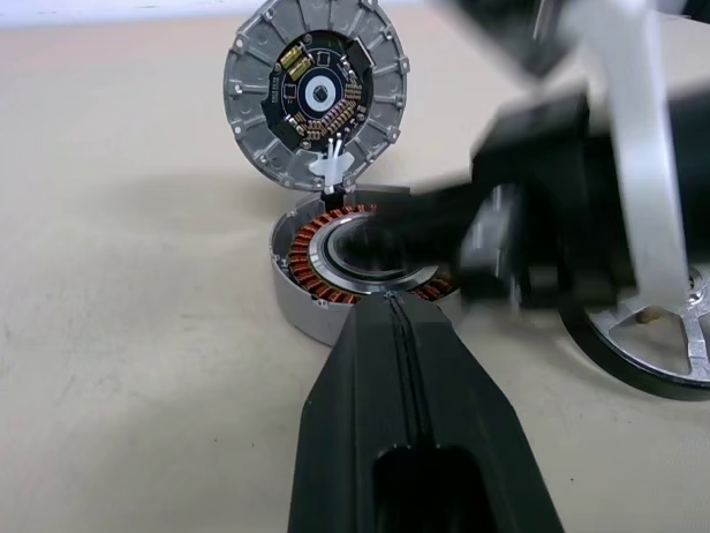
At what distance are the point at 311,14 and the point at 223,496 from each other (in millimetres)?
190

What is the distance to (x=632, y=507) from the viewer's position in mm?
141

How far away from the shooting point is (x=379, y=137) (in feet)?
0.77

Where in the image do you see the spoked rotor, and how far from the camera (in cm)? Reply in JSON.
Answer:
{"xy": [661, 337], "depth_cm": 19.0}

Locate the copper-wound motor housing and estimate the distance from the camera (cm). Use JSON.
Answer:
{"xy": [326, 278], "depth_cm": 18.9}

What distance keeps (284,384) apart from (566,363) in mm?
114

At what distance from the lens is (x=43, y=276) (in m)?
0.23

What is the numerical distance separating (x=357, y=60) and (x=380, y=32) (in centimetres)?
1.6

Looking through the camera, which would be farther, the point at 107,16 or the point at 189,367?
the point at 107,16

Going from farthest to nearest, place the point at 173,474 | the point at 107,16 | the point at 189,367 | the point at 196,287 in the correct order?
the point at 107,16, the point at 196,287, the point at 189,367, the point at 173,474

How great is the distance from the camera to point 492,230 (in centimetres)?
12.0

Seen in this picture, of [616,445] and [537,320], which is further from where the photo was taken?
[537,320]

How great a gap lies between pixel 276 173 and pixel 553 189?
0.441 ft

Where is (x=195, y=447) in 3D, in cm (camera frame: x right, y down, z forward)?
(-5.6, 6.3, 15.6)

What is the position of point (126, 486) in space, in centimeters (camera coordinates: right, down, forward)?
(-7.5, 7.2, 14.5)

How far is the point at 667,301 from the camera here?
4.27 inches

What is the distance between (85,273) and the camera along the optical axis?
0.743 ft

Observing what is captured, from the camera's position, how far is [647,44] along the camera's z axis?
90 mm

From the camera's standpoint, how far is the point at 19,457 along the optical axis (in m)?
0.15
